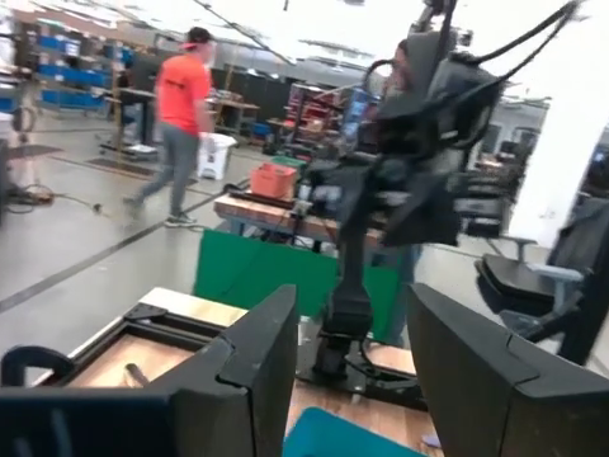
How far is the surface at (234, 343) located from the surface at (79, 47)? A straight line from the surface at (234, 343) to the surface at (79, 47) would be 617.5 centimeters long.
What is the depth value of the surface at (79, 47)? Looking through the camera, the surface at (79, 47) is about 512.1 centimeters away.
Depth to the surface at (314, 276), please. The surface at (314, 276) is at a depth of 169.6 centimeters.
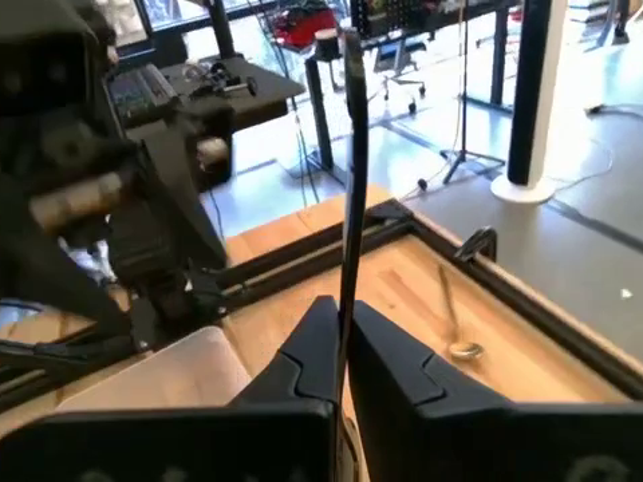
How far is the surface at (4, 351) located from the surface at (319, 151)? A straight line from the surface at (4, 351) to the surface at (319, 151) would be 246.3 centimeters long.
What is the depth value of the surface at (319, 151)? Looking through the camera, the surface at (319, 151) is about 282.0 centimeters away.
Depth to the surface at (125, 146), please. The surface at (125, 146) is at a depth of 21.3 centimeters.
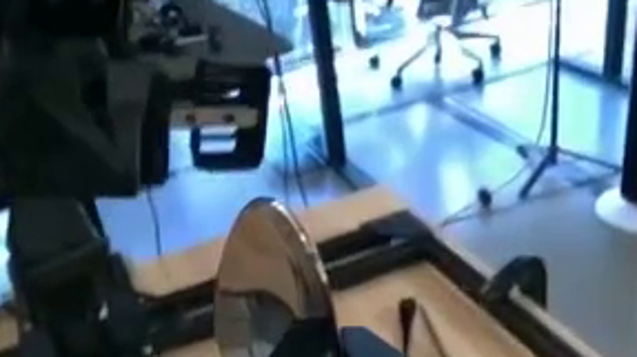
How far is the surface at (236, 185) located from the surface at (61, 242)? A straight line from the surface at (236, 185) to the surface at (61, 242) would be 233.5 centimeters long.
What is the depth value of the surface at (174, 182)? Looking through the camera, the surface at (174, 182) is about 304.0 centimeters away.
Depth to the surface at (236, 185), please. The surface at (236, 185) is at a depth of 294.1 centimeters.
